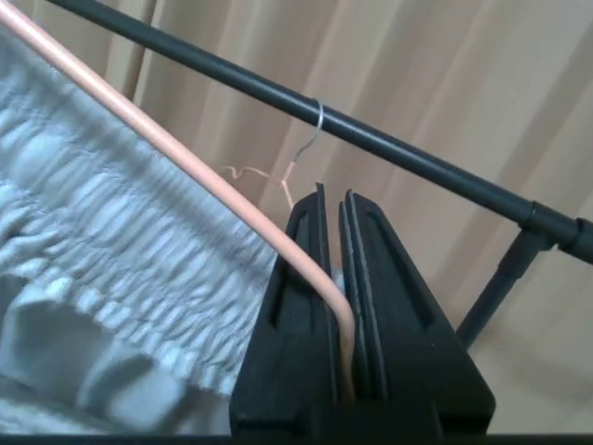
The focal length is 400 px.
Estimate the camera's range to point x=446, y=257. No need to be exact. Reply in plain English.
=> About 577 millimeters.
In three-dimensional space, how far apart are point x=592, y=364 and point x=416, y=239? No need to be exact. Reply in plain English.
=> Approximately 332 millimeters.
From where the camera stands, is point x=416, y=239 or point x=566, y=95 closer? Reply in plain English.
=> Looks like point x=566, y=95.
